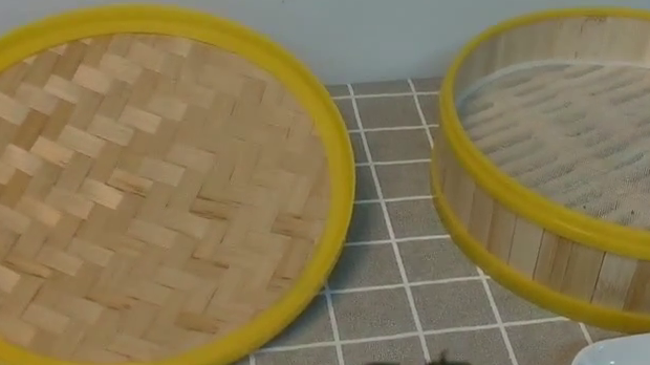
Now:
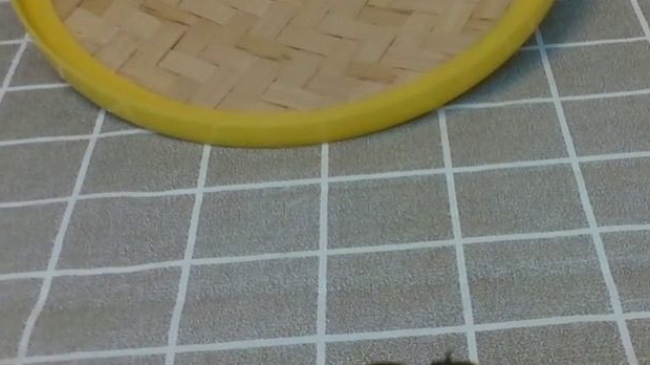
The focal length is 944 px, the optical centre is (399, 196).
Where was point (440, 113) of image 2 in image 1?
[251, 357]
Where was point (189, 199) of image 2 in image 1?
out of view
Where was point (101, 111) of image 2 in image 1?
out of view
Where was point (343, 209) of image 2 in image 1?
out of view
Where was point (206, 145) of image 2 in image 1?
out of view
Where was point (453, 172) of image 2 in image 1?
out of view
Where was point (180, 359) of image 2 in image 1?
out of view
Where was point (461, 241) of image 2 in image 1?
out of view
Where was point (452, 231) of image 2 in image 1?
out of view
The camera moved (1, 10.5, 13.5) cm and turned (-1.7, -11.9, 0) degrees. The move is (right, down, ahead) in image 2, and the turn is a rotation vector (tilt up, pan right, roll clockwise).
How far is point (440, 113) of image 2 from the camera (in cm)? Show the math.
In image 1: (251, 357)
Lens distortion: small
Corrected for the turn = (251, 357) rotated by (1.7, 11.9, 0) degrees = (449, 327)
Shift in y = 327 - 113 = 214 px
Pixels from centre = 327 - 196 = 131 px
Depth = (focal length · move down - pixels from centre · move ahead) / shift = (944 · 10.5 - 131 · 13.5) / 214 = (9912 - 1768.5) / 214 = 8143.5 / 214 = 38.1 cm
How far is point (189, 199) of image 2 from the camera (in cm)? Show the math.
In image 1: out of view, so can't triangulate
Depth ≈ 35.5 cm
